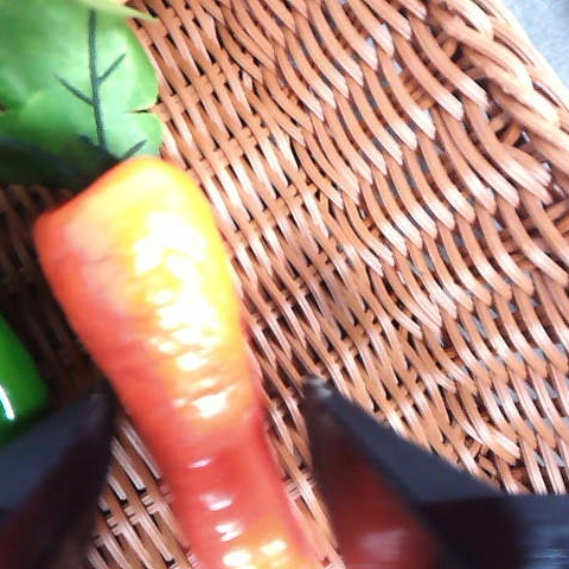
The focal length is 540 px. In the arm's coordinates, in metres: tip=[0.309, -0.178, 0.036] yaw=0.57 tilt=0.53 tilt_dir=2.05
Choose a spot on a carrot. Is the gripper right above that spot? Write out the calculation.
Carrot: at (172, 344)
Spot straight below the gripper: (210, 394)
Error right in the picture ≈ -0.009 m
Error up in the picture ≈ 0.012 m
Picture right, in the arm's axes = (cos(yaw), sin(yaw)) = (cos(0.57), sin(0.57)) = (0.842, 0.540)
Picture up, in the arm's axes = (-sin(yaw), cos(yaw)) = (-0.540, 0.842)
Move = error right * picture right + error up * picture up = -0.009 * (0.842, 0.540) + 0.012 * (-0.540, 0.842) = (-0.014, 0.005) m
Target = tip + move = (0.309, -0.178) + (-0.014, 0.005) = (0.295, -0.173) m
Distance to move = sqrt((-0.014)^2 + 0.005^2) = 0.015 m
Lined up (within 0.02 m)? 0.015 < 0.02, so yes
